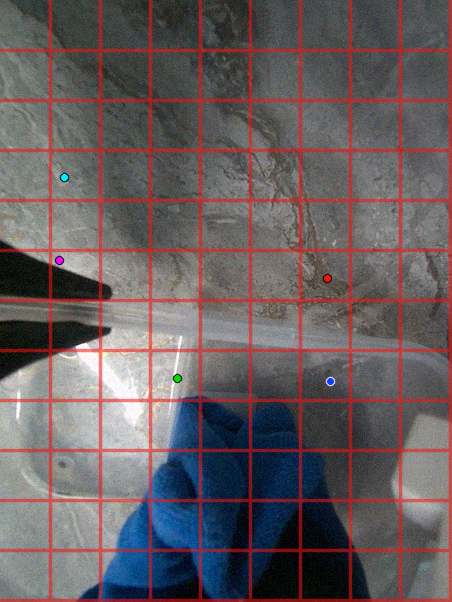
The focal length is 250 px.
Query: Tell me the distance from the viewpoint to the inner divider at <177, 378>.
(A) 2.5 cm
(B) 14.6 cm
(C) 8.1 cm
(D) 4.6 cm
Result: B
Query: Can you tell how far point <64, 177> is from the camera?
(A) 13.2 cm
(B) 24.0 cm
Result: A
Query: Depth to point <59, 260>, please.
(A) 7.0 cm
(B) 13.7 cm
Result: B
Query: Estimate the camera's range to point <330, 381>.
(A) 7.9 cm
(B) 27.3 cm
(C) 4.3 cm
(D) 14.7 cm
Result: D
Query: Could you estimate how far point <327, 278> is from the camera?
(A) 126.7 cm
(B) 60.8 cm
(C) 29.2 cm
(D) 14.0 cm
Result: D
